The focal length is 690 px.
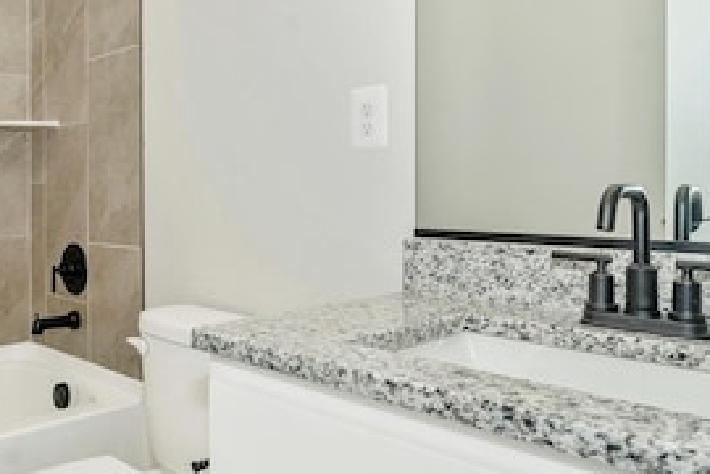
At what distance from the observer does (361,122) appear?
1436 mm

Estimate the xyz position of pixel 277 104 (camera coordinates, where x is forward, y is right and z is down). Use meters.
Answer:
(1.58, -0.19, -0.31)

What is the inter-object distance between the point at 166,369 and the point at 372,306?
0.68 metres

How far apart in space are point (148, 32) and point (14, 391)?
130cm

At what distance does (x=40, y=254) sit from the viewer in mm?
2319

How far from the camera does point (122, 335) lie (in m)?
2.03

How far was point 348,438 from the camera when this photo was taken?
31.6 inches

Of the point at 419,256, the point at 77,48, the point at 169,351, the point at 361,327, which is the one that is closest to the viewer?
the point at 361,327

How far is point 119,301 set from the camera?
202 centimetres

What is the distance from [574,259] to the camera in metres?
1.18

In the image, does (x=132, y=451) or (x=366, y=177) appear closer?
(x=366, y=177)

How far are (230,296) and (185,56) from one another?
658mm

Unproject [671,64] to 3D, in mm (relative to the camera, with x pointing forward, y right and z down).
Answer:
(1136, 442, -259)

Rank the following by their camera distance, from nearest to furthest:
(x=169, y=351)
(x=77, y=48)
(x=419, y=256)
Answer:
(x=419, y=256) < (x=169, y=351) < (x=77, y=48)

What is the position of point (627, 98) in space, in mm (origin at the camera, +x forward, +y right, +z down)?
(1177, 395, -218)

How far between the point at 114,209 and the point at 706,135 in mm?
1539

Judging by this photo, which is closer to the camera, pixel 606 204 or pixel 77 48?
pixel 606 204

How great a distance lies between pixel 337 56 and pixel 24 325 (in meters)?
1.66

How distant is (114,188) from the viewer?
203cm

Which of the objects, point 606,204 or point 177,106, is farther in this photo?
point 177,106

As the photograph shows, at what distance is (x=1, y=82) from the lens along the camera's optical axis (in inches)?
87.8

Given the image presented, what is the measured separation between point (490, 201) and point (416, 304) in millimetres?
228

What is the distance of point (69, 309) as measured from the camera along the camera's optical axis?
222 cm
